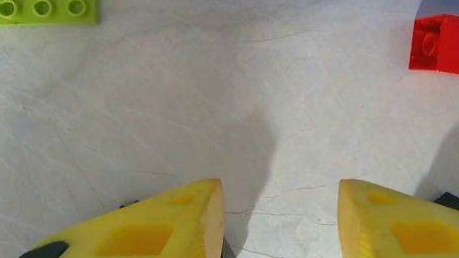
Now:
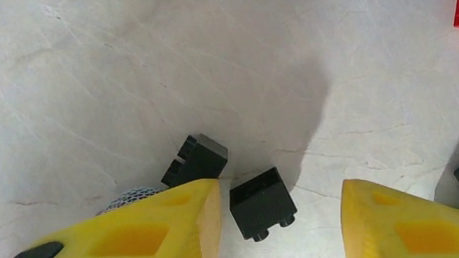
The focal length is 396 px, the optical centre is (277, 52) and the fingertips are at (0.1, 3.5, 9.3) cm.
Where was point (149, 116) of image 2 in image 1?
[77, 185]
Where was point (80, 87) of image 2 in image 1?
out of view
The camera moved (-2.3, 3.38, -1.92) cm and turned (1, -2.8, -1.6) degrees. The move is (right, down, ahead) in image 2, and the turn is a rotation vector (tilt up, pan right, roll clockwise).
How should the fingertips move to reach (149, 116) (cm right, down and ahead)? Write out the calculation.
In image 1: (77, 185)
Lens distortion: small
Corrected for the turn = (77, 185) rotated by (-1, 2.8, 1.6) degrees = (96, 184)
Shift in y = 184 - 116 = 68 px
Pixels from centre = 184 - 52 = 132 px
Depth = (focal length * move down - pixels from centre * move ahead) / shift = (396 * 3.38 - 132 * (-1.92)) / 68 = (1338.48 - (-253.44)) / 68 = 1591.92 / 68 = 23.4 cm
Right of the camera = (x - centre x) * depth / focal length = (149 - 277) * 23.4 / 396 = -7.6 cm
Down from the camera = (y - centre y) * depth / focal length = (116 - 52) * 23.4 / 396 = 3.8 cm
Offset = (right, down, depth) - fingertips = (-7.6, 3.8, 23.4) - (0.1, 3.5, 9.3) = (-7.7, 0.3, 14.1) cm
Is that point where the fingertips would close? no
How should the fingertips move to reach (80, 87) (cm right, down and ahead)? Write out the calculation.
In image 1: out of view, so can't triangulate
Depth ≈ 22.7 cm
Right of the camera = (x - centre x) * depth / focal length = (80 - 277) * 22.7 / 396 = -11.3 cm
Down from the camera = (y - centre y) * depth / focal length = (87 - 52) * 22.7 / 396 = 2.0 cm
Offset = (right, down, depth) - fingertips = (-11.3, 2.0, 22.7) - (0.1, 3.5, 9.3) = (-11.4, -1.5, 13.4) cm
Is that point where the fingertips would close? no
